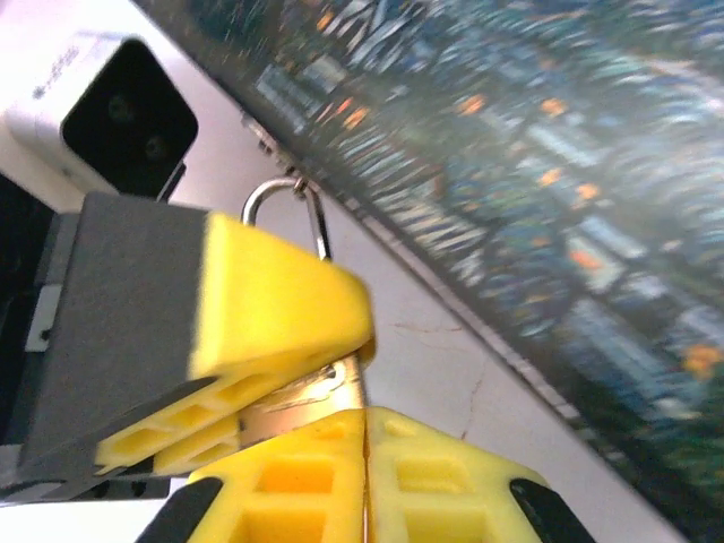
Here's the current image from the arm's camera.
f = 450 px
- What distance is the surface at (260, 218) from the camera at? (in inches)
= 8.4
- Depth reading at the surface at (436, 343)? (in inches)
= 6.1
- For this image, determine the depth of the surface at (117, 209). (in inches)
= 3.8
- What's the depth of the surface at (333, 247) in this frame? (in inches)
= 7.4
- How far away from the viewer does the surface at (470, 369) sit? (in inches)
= 5.8
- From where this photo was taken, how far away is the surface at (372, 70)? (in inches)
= 3.5
